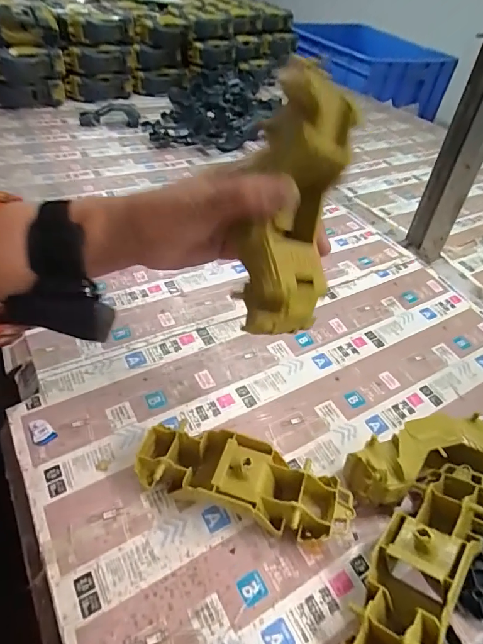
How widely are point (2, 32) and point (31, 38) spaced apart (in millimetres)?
69

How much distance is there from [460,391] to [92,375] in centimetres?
41.7

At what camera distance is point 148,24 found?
48.96 inches

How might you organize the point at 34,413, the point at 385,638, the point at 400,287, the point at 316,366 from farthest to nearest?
the point at 400,287
the point at 316,366
the point at 34,413
the point at 385,638

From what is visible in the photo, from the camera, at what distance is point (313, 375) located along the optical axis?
47.3 centimetres

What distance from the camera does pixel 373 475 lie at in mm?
337

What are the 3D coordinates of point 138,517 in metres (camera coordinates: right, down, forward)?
(-0.085, 0.162, 0.348)

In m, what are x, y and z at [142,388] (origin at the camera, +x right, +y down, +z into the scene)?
(-0.104, 0.070, 0.442)

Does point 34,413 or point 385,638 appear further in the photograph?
point 34,413

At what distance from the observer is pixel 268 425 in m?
0.420

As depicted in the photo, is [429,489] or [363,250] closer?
[429,489]

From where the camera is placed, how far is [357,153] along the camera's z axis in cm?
104.7

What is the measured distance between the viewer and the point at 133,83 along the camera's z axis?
1.256 meters

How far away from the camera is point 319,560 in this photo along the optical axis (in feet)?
1.103

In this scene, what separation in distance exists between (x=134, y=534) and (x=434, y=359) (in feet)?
1.271

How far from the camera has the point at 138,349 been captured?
1.560 ft

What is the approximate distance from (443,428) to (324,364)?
154mm

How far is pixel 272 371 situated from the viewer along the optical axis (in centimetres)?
47.1

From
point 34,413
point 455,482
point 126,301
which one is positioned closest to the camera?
point 455,482

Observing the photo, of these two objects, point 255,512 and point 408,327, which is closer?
point 255,512

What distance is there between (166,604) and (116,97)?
1274 mm

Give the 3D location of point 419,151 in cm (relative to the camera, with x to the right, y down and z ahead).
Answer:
(46.6, -44.6, 105.8)

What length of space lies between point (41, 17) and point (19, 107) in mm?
222
